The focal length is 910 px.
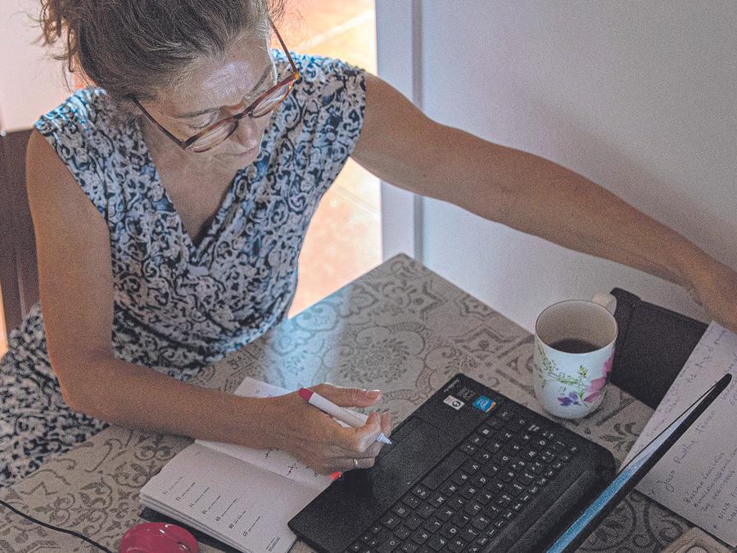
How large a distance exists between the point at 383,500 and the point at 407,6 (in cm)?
83

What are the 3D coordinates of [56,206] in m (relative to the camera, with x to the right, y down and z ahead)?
(-0.39, -0.09, 1.15)

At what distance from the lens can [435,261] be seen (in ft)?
5.64

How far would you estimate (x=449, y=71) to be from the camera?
56.9 inches

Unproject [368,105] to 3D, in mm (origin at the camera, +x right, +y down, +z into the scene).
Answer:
(1, -241, 1282)

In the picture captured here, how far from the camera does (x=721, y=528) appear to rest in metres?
0.94

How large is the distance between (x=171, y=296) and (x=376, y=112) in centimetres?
39

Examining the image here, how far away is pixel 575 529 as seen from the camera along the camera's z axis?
31.6 inches

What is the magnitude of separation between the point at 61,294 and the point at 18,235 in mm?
376

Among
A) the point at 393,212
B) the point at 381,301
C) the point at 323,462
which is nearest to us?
the point at 323,462

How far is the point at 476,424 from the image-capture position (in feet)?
3.40

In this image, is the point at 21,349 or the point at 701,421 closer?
the point at 701,421

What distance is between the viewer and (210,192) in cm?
128

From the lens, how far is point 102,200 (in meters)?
1.17

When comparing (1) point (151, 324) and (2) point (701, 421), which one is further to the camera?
(1) point (151, 324)

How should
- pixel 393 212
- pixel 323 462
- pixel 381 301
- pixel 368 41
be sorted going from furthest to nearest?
pixel 368 41
pixel 393 212
pixel 381 301
pixel 323 462

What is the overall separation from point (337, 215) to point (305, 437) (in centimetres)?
187

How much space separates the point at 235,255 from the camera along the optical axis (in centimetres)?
132

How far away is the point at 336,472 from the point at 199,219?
0.46 meters

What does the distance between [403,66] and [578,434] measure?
758 millimetres

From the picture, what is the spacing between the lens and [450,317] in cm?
123

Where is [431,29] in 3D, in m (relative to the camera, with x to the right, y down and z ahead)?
(0.10, -0.39, 1.44)

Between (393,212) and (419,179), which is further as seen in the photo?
(393,212)
